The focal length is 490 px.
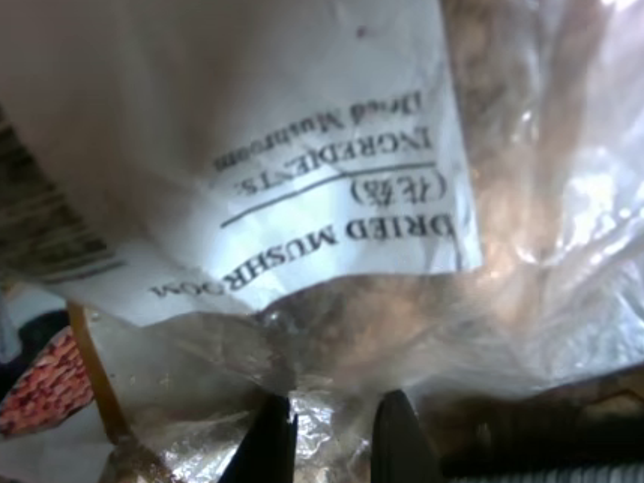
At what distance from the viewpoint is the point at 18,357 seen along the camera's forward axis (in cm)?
6.7

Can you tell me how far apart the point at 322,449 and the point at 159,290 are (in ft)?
0.16

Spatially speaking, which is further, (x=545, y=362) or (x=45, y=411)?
(x=545, y=362)

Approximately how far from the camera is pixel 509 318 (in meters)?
0.09

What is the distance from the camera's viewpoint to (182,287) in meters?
0.07

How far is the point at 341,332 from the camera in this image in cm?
8.4

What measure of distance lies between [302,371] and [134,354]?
1.13 inches

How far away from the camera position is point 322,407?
0.09 metres

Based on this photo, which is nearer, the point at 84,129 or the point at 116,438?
the point at 84,129

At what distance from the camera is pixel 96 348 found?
0.240 feet

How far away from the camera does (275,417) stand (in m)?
0.08

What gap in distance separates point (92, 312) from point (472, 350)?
65mm

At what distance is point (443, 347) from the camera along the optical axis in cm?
8.9

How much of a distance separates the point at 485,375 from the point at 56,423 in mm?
77

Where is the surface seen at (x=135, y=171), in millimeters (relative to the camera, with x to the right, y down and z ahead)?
(-23, -9, 59)

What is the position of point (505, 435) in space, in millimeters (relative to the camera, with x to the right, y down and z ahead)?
(40, 43, 107)

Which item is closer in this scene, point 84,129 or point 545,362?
point 84,129

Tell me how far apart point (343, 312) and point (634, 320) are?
0.06 metres

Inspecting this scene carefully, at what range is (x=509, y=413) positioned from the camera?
108 mm

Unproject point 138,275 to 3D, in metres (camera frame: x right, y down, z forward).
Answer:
(-0.026, 0.005, 0.067)
